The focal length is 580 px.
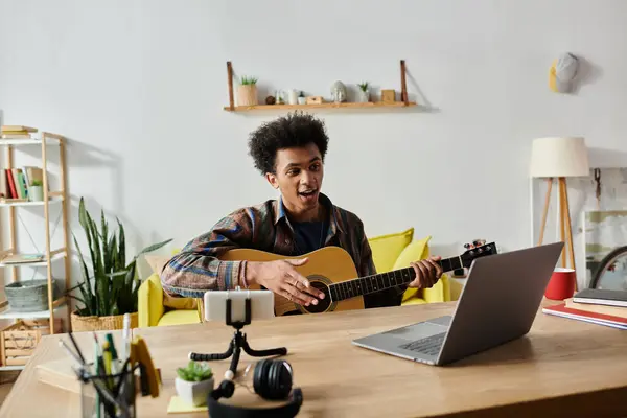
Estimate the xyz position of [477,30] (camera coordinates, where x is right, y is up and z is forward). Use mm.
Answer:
(1100, 1198, 3873)

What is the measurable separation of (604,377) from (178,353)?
0.80 metres

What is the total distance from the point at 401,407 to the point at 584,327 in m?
0.69

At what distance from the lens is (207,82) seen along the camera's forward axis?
3.67 m

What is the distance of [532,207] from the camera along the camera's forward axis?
13.0ft

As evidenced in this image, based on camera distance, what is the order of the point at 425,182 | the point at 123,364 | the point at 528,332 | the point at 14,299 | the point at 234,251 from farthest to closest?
the point at 425,182 > the point at 14,299 > the point at 234,251 > the point at 528,332 > the point at 123,364

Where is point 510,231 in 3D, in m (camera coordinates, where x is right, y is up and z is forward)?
(1.36, -0.15, 3.97)

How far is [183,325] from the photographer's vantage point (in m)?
1.43

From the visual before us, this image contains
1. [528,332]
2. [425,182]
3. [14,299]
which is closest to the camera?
[528,332]

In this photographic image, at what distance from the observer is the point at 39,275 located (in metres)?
3.63

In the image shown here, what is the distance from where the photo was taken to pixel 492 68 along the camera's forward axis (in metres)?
3.90

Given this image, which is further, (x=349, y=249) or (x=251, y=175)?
(x=251, y=175)

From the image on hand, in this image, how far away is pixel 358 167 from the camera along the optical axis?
380cm

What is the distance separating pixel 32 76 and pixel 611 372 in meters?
3.58

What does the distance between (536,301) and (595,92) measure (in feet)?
10.8

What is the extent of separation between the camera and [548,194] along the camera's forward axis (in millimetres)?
3916

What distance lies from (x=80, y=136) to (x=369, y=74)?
1.88 m

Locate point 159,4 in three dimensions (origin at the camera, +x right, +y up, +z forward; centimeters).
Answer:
(-97, 128, 362)

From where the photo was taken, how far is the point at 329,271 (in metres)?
1.95

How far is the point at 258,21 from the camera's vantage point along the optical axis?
369cm

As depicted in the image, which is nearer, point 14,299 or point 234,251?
point 234,251

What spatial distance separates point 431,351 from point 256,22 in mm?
3001

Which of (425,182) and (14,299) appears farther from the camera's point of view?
(425,182)
